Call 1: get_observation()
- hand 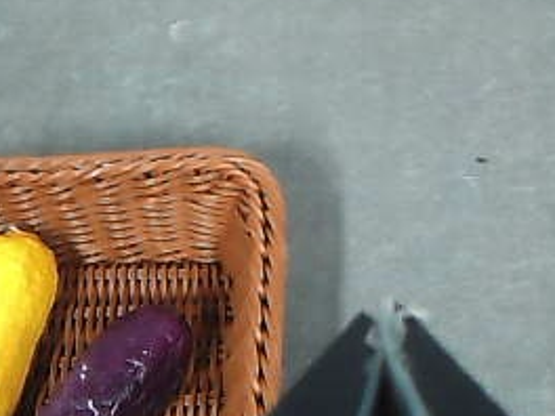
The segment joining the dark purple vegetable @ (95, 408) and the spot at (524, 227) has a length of 21.8 cm.
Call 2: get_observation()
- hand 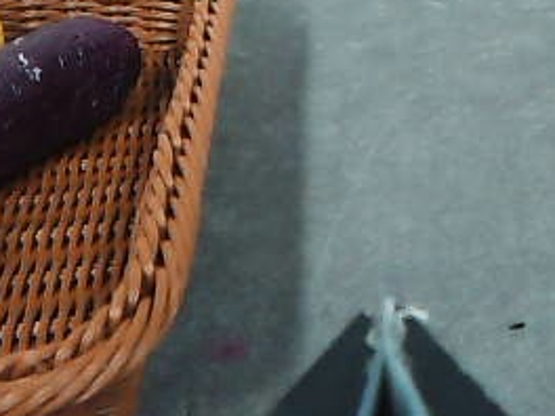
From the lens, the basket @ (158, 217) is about 25.2 cm away.
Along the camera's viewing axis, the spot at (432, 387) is 10.3 cm out.
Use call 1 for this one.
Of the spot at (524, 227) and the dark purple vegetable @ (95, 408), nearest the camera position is the dark purple vegetable @ (95, 408).
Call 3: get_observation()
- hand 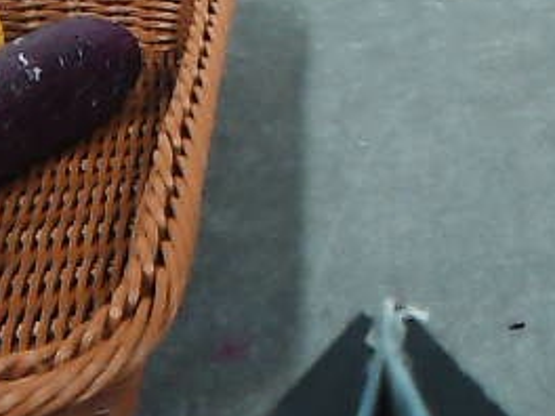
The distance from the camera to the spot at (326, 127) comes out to 39.2 cm.
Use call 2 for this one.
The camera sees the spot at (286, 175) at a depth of 36.8 cm.
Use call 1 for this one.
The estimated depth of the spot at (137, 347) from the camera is 41.2 cm.
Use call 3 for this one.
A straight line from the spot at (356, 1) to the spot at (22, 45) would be 18.4 cm long.
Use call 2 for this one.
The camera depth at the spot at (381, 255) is 32.3 cm.
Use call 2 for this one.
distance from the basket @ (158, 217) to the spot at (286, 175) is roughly 12.2 cm
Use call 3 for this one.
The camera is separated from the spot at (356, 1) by 48.4 cm.
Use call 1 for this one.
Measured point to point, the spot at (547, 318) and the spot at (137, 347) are 18.9 cm apart.
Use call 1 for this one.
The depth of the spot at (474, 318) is 45.1 cm.
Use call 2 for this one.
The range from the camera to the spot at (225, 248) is 33.8 cm.
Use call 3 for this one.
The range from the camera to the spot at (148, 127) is 39.2 cm.
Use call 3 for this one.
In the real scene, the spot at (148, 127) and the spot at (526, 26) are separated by 18.3 cm, point to point.
